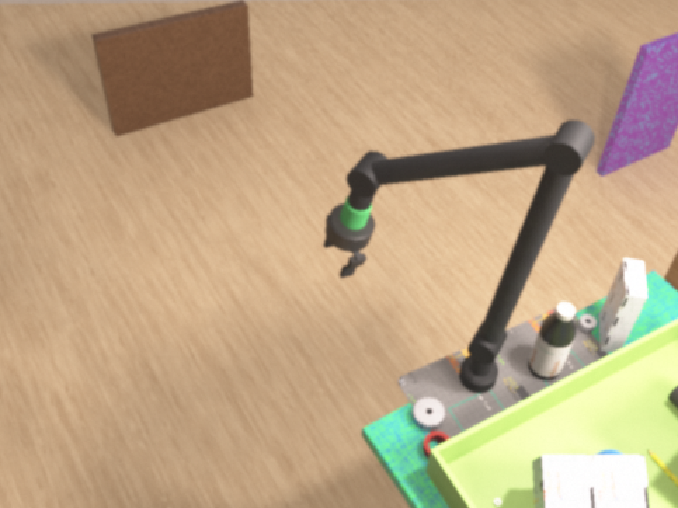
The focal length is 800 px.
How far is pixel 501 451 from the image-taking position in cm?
134.7

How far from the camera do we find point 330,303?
8.902 ft

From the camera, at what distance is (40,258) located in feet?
9.219

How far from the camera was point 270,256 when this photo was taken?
9.349ft

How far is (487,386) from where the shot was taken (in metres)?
1.408

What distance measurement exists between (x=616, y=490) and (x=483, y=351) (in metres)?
0.307

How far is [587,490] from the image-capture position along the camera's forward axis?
3.843ft

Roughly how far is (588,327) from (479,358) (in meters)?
0.287

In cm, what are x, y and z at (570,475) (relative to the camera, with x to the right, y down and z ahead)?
(34.8, 33.4, 118.0)

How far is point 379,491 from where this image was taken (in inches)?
89.25

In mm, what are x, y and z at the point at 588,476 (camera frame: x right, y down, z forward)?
(377, 337, 1179)

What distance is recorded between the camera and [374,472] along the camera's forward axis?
2307 mm

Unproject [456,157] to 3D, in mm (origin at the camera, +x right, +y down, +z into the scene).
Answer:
(166, -135, 1109)

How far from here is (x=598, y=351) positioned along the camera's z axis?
58.78 inches
